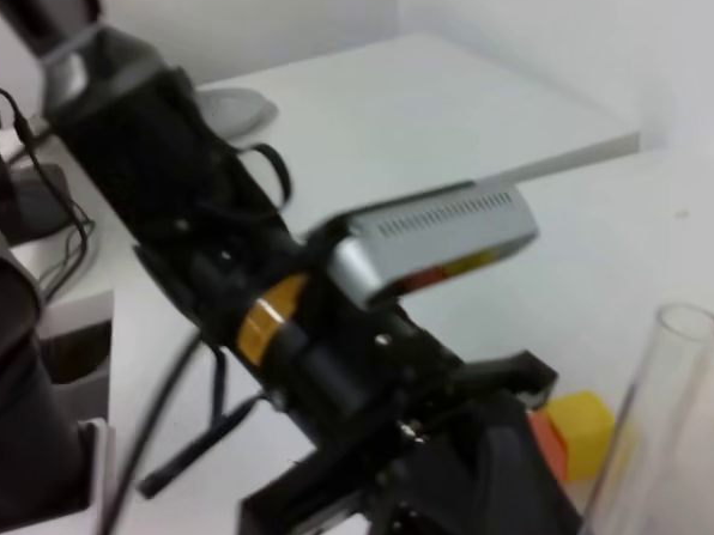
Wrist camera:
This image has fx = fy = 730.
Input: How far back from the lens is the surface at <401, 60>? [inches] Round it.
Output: 51 in
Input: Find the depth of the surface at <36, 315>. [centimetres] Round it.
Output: 46 cm
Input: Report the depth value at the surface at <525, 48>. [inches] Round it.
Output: 45 in
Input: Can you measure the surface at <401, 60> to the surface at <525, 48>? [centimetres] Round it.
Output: 24 cm
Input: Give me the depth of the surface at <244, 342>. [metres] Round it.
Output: 0.30 m
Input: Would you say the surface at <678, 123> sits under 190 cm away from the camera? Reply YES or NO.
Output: YES
